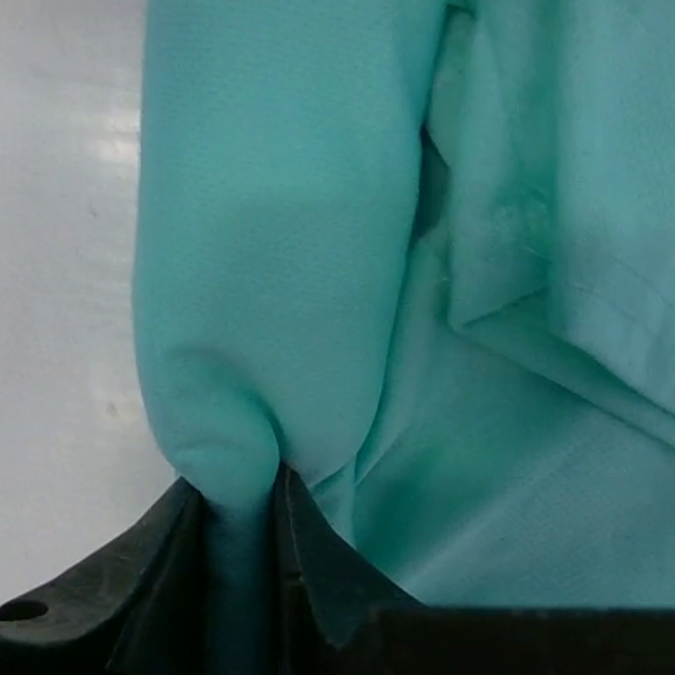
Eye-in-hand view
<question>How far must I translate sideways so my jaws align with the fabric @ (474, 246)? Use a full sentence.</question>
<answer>Measured sideways from the fingers, the position of the fabric is 1.8 inches to the right.</answer>
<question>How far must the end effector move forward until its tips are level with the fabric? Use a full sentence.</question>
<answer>Measured along the approach axis, the fingertips are short of the fabric by 1.1 inches.</answer>
